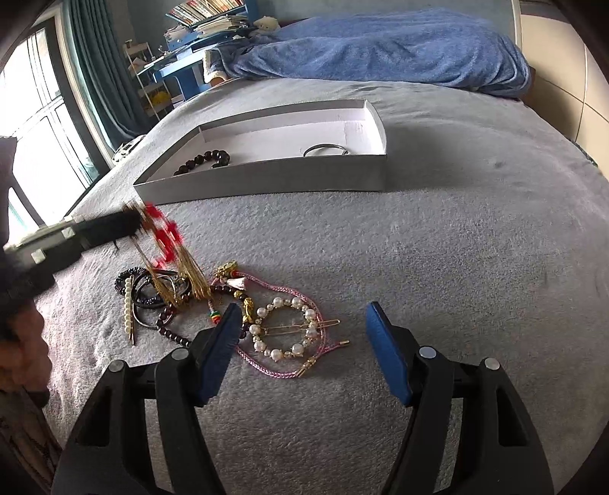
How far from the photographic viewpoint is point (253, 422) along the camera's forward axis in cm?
9.5

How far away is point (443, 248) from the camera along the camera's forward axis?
0.479ft

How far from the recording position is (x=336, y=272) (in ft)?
0.49

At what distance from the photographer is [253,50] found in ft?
2.41

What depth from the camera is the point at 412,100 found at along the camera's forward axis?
395 mm

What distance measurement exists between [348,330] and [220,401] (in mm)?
83

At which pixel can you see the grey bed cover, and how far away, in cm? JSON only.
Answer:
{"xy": [438, 235], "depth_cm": 15.5}

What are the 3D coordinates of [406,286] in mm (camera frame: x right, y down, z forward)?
(65, 23, 134)

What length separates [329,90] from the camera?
1.608 ft

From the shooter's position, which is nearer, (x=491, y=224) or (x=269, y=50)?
(x=491, y=224)

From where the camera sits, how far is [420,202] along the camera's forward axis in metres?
0.18

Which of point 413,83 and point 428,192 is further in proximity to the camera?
point 413,83

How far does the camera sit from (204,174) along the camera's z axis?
20.6cm

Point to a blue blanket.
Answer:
(380, 49)

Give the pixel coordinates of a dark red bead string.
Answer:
(161,322)

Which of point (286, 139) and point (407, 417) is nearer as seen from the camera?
point (407, 417)

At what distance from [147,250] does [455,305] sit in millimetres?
264

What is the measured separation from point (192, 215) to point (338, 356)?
19.3 cm

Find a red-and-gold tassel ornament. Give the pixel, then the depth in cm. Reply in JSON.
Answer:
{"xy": [165, 237], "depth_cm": 13.2}

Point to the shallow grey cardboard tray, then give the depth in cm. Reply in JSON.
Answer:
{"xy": [273, 177], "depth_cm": 20.1}

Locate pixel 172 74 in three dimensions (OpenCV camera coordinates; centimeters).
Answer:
(-94.0, -127.8, 114.3)

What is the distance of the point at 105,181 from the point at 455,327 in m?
0.61
